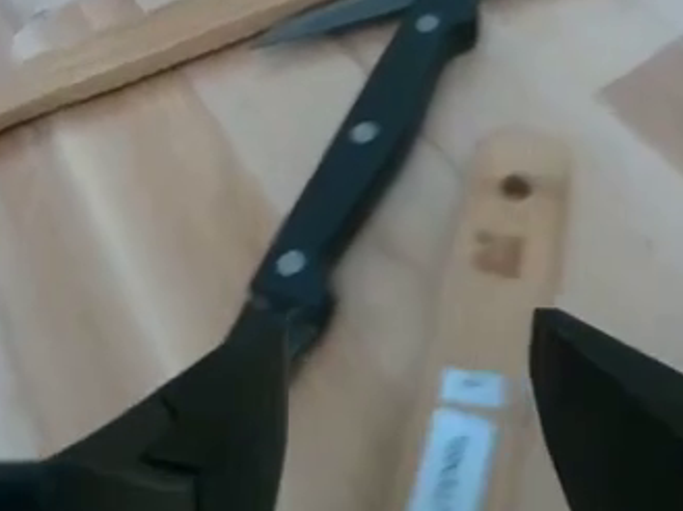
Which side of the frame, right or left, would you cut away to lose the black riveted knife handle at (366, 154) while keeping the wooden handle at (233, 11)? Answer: right
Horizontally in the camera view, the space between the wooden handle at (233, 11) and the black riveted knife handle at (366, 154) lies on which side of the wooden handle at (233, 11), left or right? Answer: right
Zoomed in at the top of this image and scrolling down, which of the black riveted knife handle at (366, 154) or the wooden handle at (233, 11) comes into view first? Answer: the wooden handle
